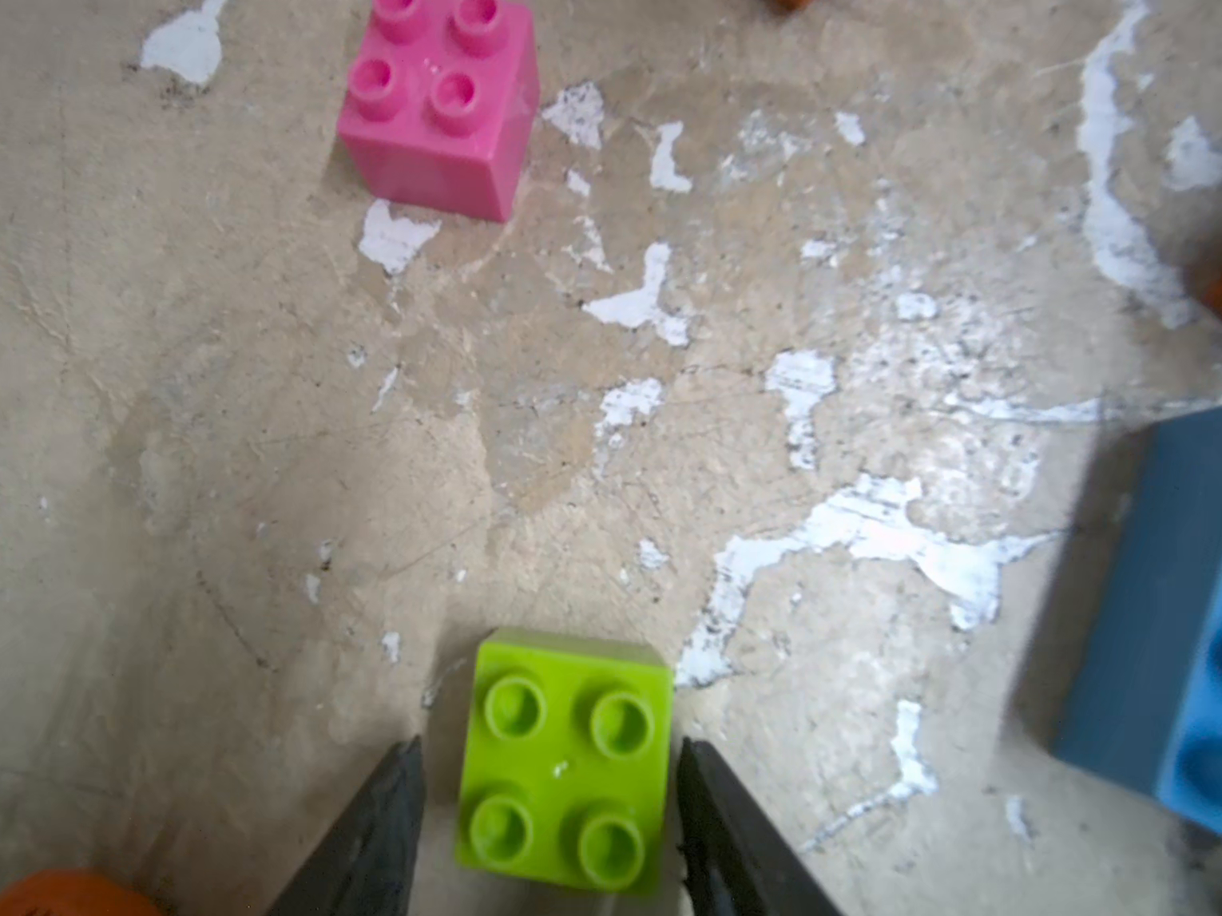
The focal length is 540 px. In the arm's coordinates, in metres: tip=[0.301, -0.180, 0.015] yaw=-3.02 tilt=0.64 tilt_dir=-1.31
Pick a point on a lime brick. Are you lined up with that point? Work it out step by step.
Lime brick: at (563, 763)
Spot straight below the gripper: (557, 774)
Offset right in the picture ≈ 0.003 m
Offset up in the picture ≈ 0.007 m
Picture right, in the arm's axes = (cos(yaw), sin(yaw)) = (cos(-3.02), sin(-3.02)) = (-0.993, -0.121)
Picture up, in the arm's axes = (-sin(yaw), cos(yaw)) = (0.121, -0.993)
Move = offset right * picture right + offset up * picture up = 0.003 * (-0.993, -0.121) + 0.007 * (0.121, -0.993) = (-0.002, -0.007) m
Goal = tip + move = (0.301, -0.180) + (-0.002, -0.007) = (0.299, -0.187) m
Distance to move = sqrt((-0.002)^2 + (-0.007)^2) = 0.007 m
Lined up (within 0.02 m)? 0.007 < 0.02, so yes
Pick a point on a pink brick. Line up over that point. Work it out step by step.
Pink brick: at (444, 107)
Spot straight below the gripper: (557, 774)
Offset right in the picture ≈ -0.018 m
Offset up in the picture ≈ 0.110 m
Picture right, in the arm's axes = (cos(yaw), sin(yaw)) = (cos(-3.02), sin(-3.02)) = (-0.993, -0.121)
Picture up, in the arm's axes = (-sin(yaw), cos(yaw)) = (0.121, -0.993)
Move = offset right * picture right + offset up * picture up = -0.018 * (-0.993, -0.121) + 0.110 * (0.121, -0.993) = (0.031, -0.107) m
Goal = tip + move = (0.301, -0.180) + (0.031, -0.107) = (0.332, -0.287) m
Distance to move = sqrt(0.031^2 + (-0.107)^2) = 0.111 m
Lined up already (within 0.02 m)? 0.111 >= 0.02, so no
